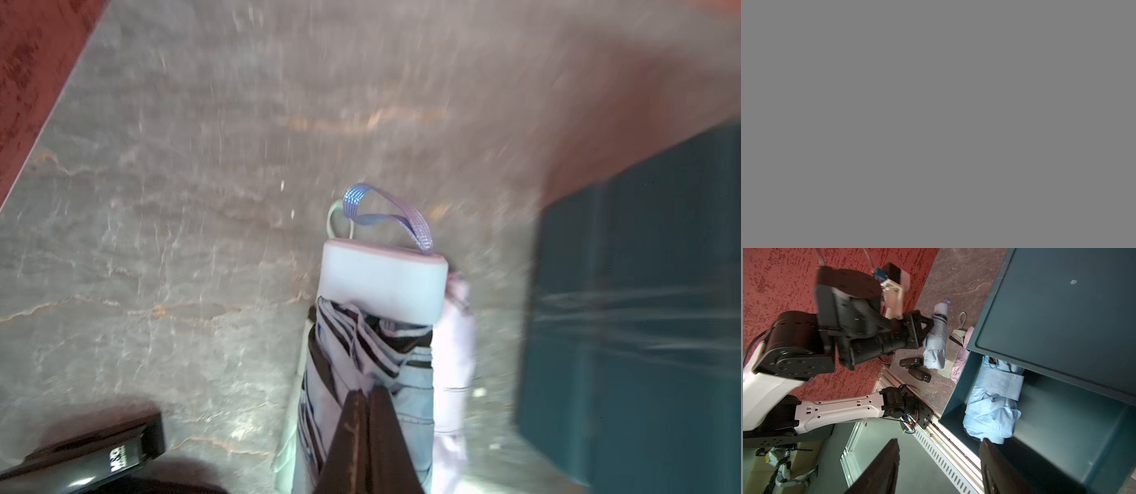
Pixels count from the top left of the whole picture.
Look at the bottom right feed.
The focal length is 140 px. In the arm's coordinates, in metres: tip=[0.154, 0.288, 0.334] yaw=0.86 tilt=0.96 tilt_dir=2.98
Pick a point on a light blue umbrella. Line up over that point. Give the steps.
Light blue umbrella: pixel (935, 341)
Going straight down, the gripper lands at: (991, 431)
Gap right in the image ~ -0.121 m
Gap up in the image ~ 0.178 m
Image right, in the arm's axes = (cos(yaw), sin(yaw)) = (cos(0.86), sin(0.86)) = (0.652, 0.758)
Image up, in the arm's axes = (-sin(yaw), cos(yaw)) = (-0.758, 0.652)
Move = gap right * image right + gap up * image up = -0.121 * (0.652, 0.758) + 0.178 * (-0.758, 0.652) = (-0.214, 0.024) m
New position = tip + move = (0.154, 0.288) + (-0.214, 0.024) = (-0.060, 0.312) m
Distance to move = sqrt((-0.214)**2 + 0.024**2) = 0.215 m
Already lined up (within 0.02 m)? 0.215 >= 0.02, so no
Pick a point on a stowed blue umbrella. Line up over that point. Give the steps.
Stowed blue umbrella: pixel (992, 410)
Going straight down, the gripper lands at: (991, 431)
Gap right in the image ~ 0.005 m
Gap up in the image ~ 0.027 m
Image right, in the arm's axes = (cos(yaw), sin(yaw)) = (cos(0.86), sin(0.86)) = (0.652, 0.758)
Image up, in the arm's axes = (-sin(yaw), cos(yaw)) = (-0.758, 0.652)
Move = gap right * image right + gap up * image up = 0.005 * (0.652, 0.758) + 0.027 * (-0.758, 0.652) = (-0.017, 0.021) m
New position = tip + move = (0.154, 0.288) + (-0.017, 0.021) = (0.137, 0.309) m
Distance to move = sqrt((-0.017)**2 + 0.021**2) = 0.027 m
Already lined up (within 0.02 m)? 0.027 >= 0.02, so no
